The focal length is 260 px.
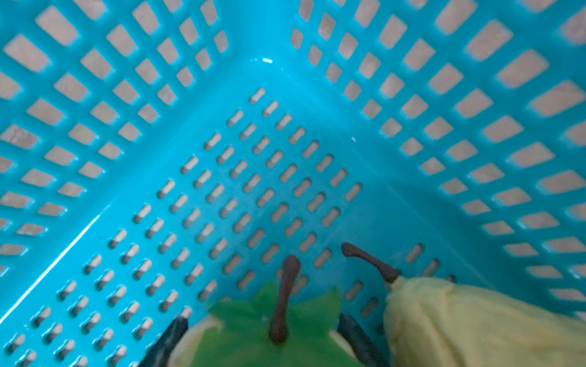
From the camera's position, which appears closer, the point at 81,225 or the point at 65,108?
the point at 65,108

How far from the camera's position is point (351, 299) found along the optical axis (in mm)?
118

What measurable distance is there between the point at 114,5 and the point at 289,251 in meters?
0.10

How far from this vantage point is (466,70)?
80 millimetres

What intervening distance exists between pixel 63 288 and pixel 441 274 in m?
0.17

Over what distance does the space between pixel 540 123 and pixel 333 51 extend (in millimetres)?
65

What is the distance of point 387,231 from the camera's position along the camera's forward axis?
12.4cm

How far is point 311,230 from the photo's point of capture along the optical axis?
0.395 ft

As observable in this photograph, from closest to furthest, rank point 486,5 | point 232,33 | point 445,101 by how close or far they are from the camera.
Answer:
point 486,5 < point 445,101 < point 232,33

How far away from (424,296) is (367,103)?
0.07m

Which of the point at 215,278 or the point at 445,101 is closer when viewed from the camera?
the point at 445,101

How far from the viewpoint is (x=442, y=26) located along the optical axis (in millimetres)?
77

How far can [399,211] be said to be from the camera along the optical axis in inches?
4.93

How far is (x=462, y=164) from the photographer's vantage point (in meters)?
0.10

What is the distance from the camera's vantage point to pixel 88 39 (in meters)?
0.07

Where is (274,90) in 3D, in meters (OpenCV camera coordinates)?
(-0.010, -0.042, 0.128)

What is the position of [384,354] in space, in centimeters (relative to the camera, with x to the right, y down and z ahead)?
(3.8, 6.8, 11.5)
